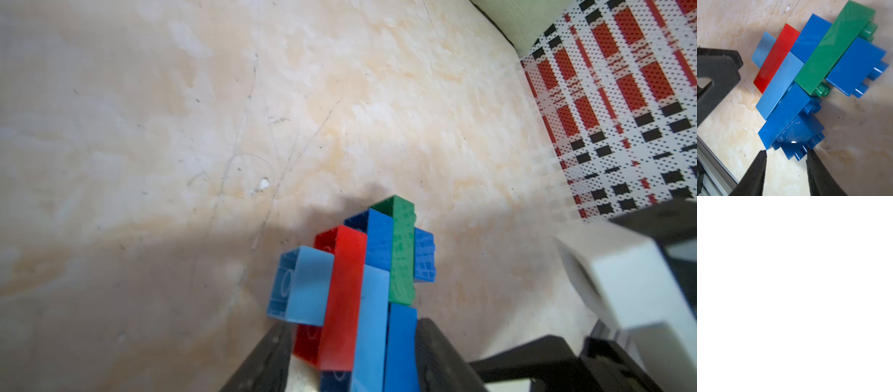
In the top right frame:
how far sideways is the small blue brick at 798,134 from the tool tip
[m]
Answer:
right 0.011 meters
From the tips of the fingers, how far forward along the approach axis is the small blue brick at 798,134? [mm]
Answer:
8 millimeters
